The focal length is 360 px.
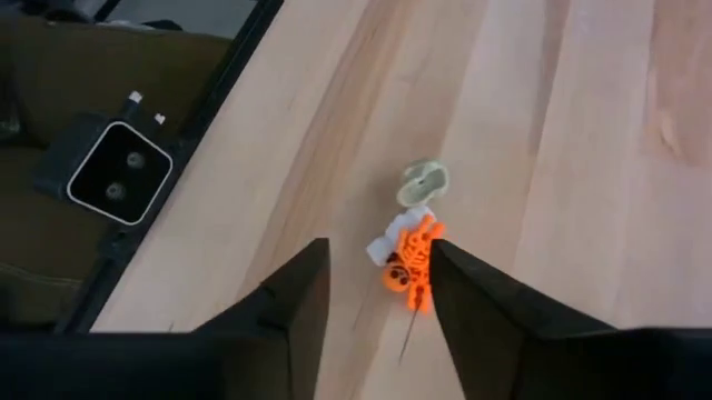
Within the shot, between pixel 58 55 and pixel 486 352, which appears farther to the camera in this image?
pixel 58 55

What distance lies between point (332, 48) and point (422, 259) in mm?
155

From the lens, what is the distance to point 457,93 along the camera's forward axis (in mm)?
204

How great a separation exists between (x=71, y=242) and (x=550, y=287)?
0.448m

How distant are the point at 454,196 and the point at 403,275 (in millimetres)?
53

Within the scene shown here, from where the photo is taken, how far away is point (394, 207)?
0.599 ft

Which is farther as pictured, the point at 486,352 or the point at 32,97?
the point at 32,97

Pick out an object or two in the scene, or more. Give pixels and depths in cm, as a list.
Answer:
- skull (423, 182): 17.0 cm
- table (623, 222): 16.1 cm

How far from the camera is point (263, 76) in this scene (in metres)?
0.235

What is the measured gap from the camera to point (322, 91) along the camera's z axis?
221mm

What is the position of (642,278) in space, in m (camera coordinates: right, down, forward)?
(0.122, 0.033, 0.150)

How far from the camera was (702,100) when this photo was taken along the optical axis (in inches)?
6.99

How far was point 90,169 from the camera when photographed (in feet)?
0.534

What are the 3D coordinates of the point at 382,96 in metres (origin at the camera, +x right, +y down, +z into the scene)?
(0.017, -0.061, 0.212)

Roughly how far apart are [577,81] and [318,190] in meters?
0.152

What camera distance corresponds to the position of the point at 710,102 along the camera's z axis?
0.579ft

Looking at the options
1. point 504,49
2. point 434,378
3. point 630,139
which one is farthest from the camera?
point 504,49

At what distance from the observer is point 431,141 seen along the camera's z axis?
19.4 centimetres
